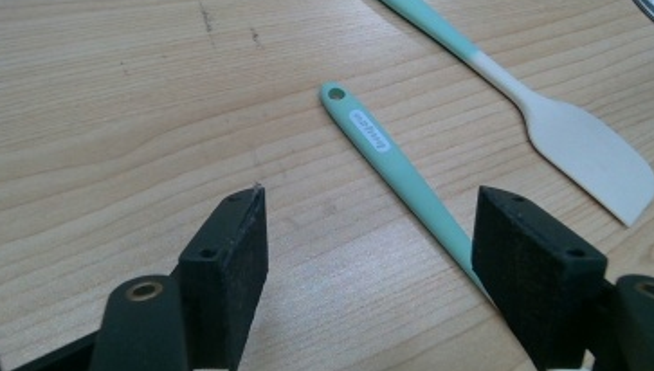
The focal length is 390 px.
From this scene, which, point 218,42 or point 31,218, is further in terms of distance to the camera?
point 218,42

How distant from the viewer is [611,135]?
7.38 inches

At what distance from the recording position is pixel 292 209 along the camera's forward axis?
15.6 centimetres

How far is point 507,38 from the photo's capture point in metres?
0.217

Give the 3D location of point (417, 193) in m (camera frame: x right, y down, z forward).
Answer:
(0.036, 0.003, 0.158)

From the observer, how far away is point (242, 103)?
178 mm

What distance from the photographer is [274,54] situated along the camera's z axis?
0.638ft

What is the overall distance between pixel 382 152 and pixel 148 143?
0.098m

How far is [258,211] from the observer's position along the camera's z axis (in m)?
0.092

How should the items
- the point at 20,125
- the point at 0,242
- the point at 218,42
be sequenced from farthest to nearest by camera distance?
the point at 218,42 > the point at 20,125 > the point at 0,242

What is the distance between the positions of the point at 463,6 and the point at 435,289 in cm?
16.9

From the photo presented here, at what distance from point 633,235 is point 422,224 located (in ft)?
0.305

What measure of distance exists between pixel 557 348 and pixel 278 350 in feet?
0.285

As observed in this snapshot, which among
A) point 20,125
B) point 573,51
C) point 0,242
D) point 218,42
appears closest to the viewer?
point 0,242

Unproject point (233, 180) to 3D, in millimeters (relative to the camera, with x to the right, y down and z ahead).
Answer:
(-38, -2, 159)

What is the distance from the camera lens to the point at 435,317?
14.0cm

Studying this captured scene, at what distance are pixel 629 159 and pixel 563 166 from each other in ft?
0.119

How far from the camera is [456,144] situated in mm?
178

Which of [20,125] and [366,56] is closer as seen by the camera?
[20,125]

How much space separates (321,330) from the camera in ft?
0.443

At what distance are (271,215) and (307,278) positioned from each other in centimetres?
2.9

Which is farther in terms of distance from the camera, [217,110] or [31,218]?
[217,110]

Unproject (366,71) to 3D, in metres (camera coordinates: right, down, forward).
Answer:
(0.020, -0.057, 0.195)
